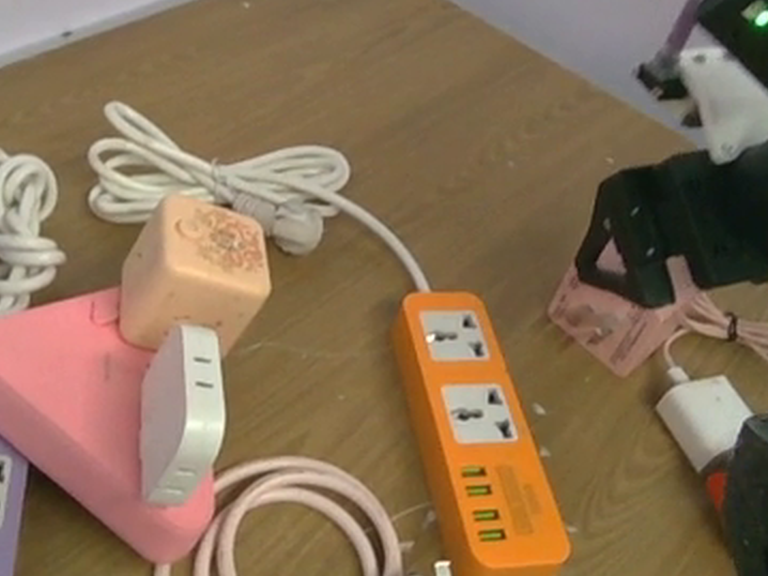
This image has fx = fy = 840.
Would you agree or disagree with calling it a mistake to say the white adapter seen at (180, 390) is left of the gripper from the camera's view?
disagree
If you subtract the horizontal image position of the orange power strip from that of the white adapter, measured from the left edge, is the result positive?
no
Does moving the orange power strip to the image centre require increasing its x-coordinate?
no
